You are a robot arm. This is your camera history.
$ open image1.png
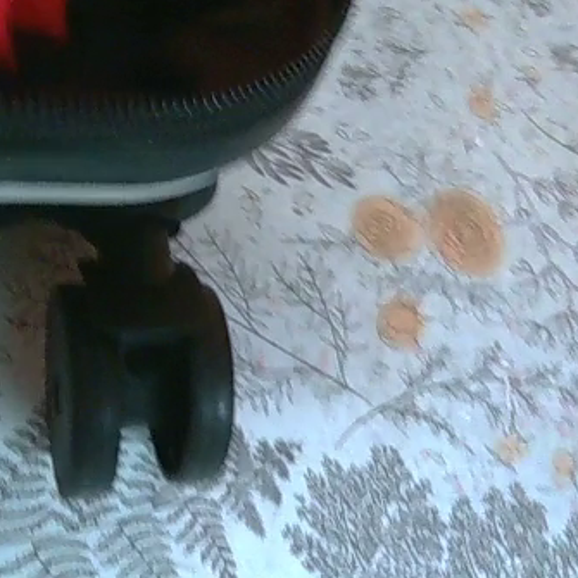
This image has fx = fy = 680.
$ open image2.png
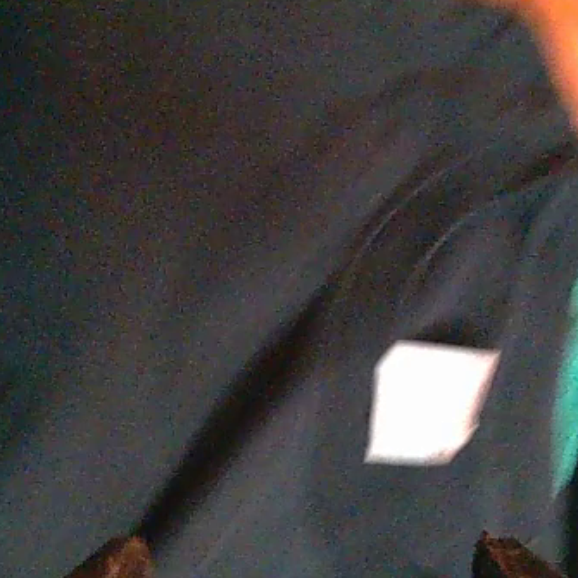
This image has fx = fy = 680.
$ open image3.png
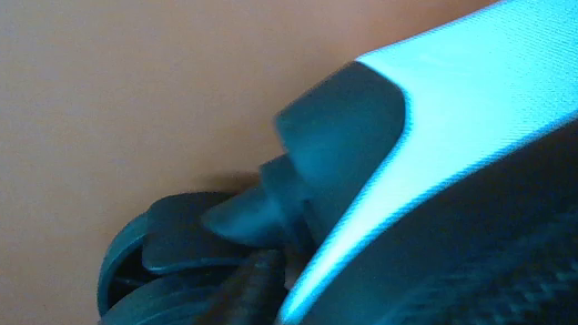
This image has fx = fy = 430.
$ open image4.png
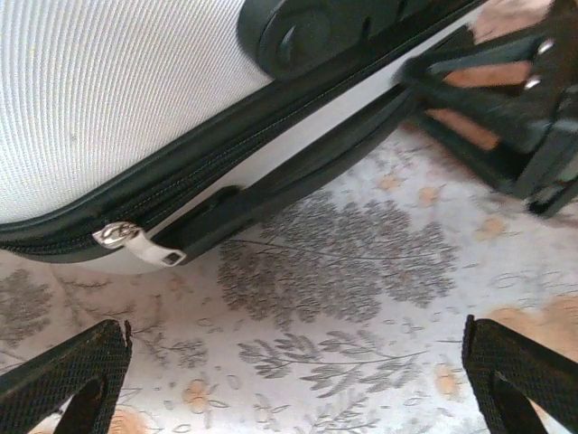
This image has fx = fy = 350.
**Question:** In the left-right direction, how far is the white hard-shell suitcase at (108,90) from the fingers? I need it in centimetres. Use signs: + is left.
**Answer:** 4.8

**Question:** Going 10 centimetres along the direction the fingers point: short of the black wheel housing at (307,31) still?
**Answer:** No

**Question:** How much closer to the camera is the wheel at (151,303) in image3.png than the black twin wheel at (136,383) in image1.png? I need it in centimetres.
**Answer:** 5.7

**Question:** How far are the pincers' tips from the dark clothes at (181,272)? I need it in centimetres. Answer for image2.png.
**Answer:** 13.3

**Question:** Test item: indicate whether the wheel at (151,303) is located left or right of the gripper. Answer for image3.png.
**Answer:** left

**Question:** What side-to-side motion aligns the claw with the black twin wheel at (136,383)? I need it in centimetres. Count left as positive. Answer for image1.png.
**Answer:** 4.2

